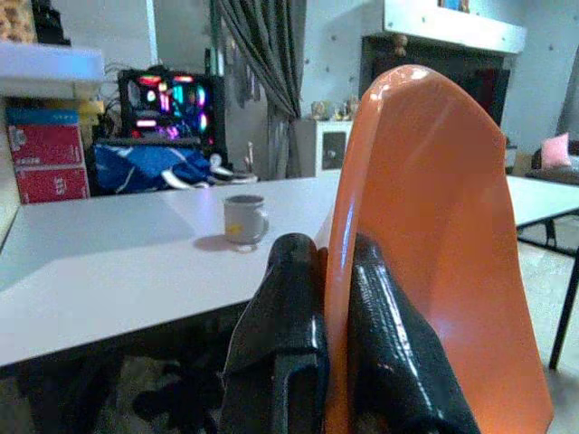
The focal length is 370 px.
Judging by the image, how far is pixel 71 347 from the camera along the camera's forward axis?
1.211 ft

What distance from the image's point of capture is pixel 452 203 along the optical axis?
0.549ft

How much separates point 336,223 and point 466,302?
138mm

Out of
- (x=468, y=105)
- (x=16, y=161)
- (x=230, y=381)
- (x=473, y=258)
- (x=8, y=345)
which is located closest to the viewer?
(x=230, y=381)

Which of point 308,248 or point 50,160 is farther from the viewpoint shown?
point 50,160

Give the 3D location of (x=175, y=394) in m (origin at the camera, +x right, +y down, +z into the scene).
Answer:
(-0.293, 0.437, 0.899)

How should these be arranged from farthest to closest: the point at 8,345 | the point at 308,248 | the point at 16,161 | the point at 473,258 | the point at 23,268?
1. the point at 16,161
2. the point at 23,268
3. the point at 8,345
4. the point at 473,258
5. the point at 308,248

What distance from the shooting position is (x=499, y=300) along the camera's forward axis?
0.18 meters

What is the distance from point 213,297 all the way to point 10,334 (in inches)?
8.54

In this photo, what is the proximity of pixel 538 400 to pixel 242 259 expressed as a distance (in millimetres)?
467

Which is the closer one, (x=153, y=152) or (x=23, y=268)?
(x=23, y=268)

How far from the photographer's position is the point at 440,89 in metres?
0.11

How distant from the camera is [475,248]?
0.581 feet

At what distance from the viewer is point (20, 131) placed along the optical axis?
86.5 cm

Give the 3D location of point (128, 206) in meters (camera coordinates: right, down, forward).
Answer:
(-0.406, -0.026, 0.895)

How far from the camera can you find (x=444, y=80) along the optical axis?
0.11 m

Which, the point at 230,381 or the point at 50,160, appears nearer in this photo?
the point at 230,381

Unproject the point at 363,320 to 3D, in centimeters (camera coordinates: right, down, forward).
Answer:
(1.2, 1.8, 6.3)

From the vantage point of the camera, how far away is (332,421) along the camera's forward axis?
6.3 cm

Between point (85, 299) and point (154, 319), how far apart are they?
0.361ft

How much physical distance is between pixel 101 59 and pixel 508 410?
534mm

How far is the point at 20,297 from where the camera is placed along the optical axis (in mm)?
463

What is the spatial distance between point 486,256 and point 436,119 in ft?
0.29
